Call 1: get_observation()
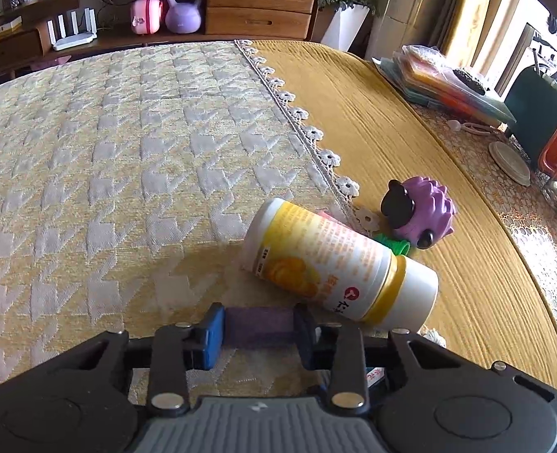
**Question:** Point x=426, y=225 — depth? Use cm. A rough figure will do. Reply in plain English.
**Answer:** The z-distance from the camera to point x=426, y=225 is 19 centimetres.

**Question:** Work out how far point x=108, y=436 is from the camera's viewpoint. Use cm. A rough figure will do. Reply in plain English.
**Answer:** The distance between the camera and point x=108, y=436 comes out to 4 centimetres.

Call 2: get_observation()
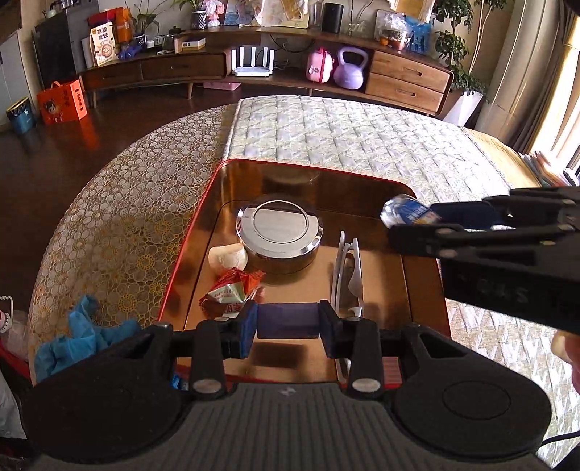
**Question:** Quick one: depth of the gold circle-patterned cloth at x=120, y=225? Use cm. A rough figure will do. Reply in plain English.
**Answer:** From the lens, the gold circle-patterned cloth at x=120, y=225 is about 26 centimetres away.

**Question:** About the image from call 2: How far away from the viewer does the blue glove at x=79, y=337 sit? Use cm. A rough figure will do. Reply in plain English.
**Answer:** Relative to the camera, the blue glove at x=79, y=337 sits at a depth of 14 centimetres.

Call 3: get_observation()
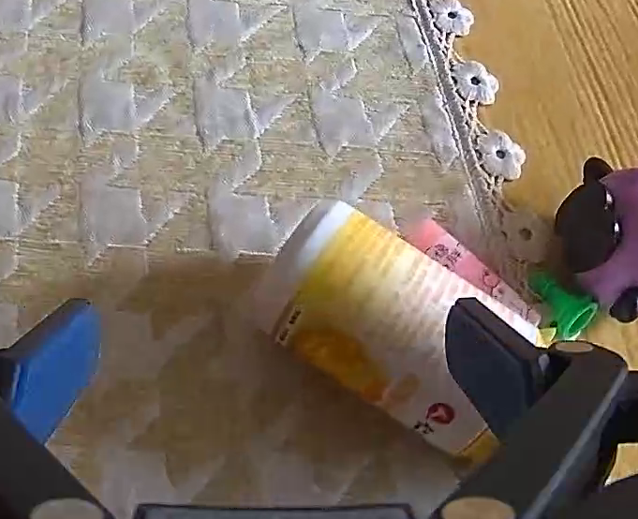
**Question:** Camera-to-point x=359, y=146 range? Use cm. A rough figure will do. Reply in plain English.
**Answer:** Point x=359, y=146 is at a depth of 26 centimetres.

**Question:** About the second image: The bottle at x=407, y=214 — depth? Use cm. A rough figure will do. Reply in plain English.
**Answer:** From the lens, the bottle at x=407, y=214 is about 16 centimetres away.

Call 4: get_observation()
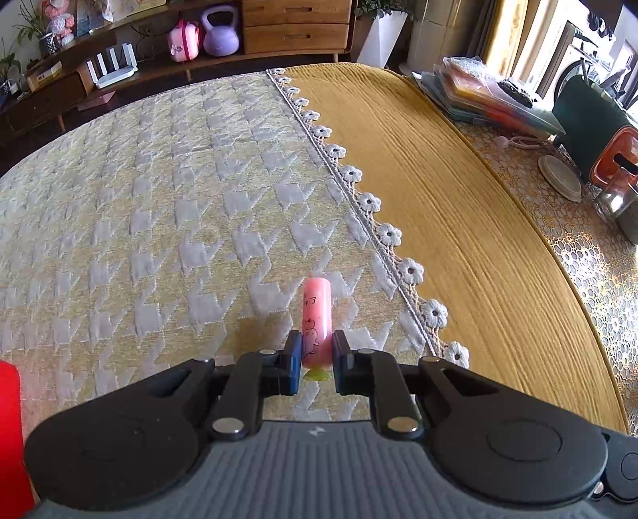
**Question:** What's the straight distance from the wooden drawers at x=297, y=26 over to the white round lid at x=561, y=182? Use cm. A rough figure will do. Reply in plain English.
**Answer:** The estimated distance from the white round lid at x=561, y=182 to the wooden drawers at x=297, y=26 is 132 centimetres.

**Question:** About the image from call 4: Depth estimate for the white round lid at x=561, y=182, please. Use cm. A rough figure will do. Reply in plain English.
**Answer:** The image puts the white round lid at x=561, y=182 at a depth of 29 centimetres.

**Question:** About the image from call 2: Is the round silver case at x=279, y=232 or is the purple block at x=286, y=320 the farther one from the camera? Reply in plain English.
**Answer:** Of the two, the round silver case at x=279, y=232 and the purple block at x=286, y=320, the farther is the round silver case.

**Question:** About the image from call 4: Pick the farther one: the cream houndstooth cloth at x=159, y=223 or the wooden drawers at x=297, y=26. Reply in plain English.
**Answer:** Between the cream houndstooth cloth at x=159, y=223 and the wooden drawers at x=297, y=26, the greater distance from the camera belongs to the wooden drawers.

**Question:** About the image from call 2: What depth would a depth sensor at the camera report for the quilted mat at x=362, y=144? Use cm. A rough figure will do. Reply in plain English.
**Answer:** The quilted mat at x=362, y=144 has a depth from the camera of 39 centimetres.

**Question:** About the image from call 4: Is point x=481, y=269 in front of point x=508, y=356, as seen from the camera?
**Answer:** no

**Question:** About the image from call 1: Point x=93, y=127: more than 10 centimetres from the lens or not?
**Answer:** yes

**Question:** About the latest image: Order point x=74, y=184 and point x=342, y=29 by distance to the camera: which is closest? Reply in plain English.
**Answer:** In the depth comparison of point x=74, y=184 and point x=342, y=29, the closer one is point x=74, y=184.

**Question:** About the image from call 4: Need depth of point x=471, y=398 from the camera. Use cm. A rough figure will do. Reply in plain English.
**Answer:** Point x=471, y=398 appears at a camera distance of 6 centimetres.

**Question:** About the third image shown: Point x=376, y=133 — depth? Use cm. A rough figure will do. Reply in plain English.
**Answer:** Point x=376, y=133 is at a depth of 26 centimetres.

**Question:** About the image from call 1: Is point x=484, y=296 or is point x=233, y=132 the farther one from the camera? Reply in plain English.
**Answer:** From the camera's viewpoint, the farther of point x=484, y=296 and point x=233, y=132 is point x=233, y=132.

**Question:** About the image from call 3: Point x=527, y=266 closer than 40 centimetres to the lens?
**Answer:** yes

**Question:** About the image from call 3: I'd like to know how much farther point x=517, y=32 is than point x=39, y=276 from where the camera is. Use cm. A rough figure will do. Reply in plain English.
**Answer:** Point x=517, y=32 is farther from the camera than point x=39, y=276 by 8 centimetres.

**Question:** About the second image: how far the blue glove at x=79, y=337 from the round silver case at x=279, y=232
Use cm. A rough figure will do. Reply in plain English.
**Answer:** Between the blue glove at x=79, y=337 and the round silver case at x=279, y=232, the distance is 18 centimetres.

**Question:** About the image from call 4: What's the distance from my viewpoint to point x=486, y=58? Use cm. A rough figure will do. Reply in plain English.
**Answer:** As far as I can tell, point x=486, y=58 is 100 centimetres from the camera.

